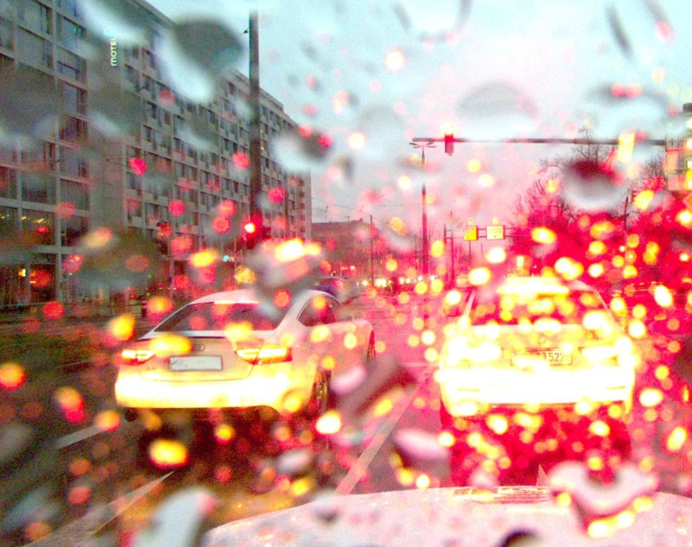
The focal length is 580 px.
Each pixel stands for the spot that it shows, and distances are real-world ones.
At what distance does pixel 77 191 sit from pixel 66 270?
7.80 meters

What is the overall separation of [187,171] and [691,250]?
63.9m

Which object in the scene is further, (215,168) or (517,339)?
(215,168)

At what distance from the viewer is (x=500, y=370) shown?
4.80 metres

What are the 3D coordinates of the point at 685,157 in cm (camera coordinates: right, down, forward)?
(939, -320, 1433)

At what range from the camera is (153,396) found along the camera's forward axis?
5745mm

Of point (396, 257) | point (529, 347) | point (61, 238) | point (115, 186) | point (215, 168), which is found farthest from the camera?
point (215, 168)

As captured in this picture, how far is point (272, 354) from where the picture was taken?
5660 millimetres

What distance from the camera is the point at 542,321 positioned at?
4.73 metres

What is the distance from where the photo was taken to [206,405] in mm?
5548

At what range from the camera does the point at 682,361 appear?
429cm

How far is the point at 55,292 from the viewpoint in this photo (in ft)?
201

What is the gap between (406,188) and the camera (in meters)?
44.7

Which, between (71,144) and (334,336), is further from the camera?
(71,144)

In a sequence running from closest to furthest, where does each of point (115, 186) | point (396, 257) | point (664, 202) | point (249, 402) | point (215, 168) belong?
point (249, 402) < point (664, 202) < point (396, 257) < point (115, 186) < point (215, 168)

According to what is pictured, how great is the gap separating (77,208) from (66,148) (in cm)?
562

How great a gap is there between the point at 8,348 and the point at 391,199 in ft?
118

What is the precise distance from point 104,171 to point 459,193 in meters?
37.0

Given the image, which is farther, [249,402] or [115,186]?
[115,186]

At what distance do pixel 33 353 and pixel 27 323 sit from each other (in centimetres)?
1312

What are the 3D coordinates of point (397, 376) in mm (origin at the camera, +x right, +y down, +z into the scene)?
(485, 874, 5019)

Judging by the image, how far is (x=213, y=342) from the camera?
5.71 meters

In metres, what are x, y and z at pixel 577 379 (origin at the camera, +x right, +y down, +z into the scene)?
(1.97, 0.90, 4.60)
